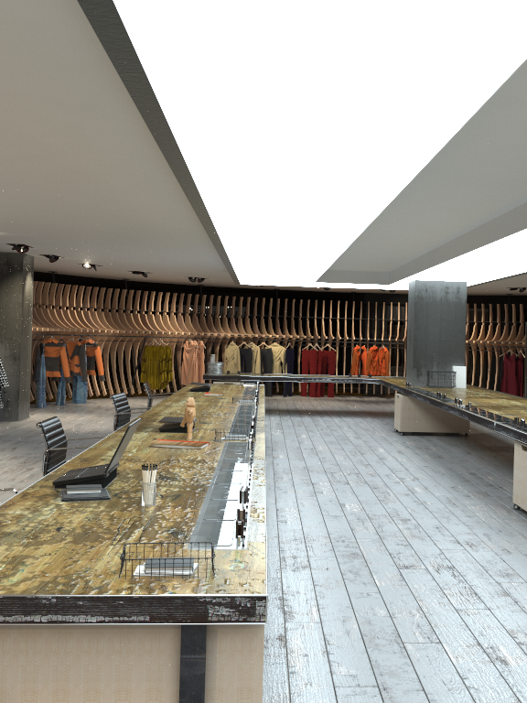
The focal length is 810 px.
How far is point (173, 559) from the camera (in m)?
2.61
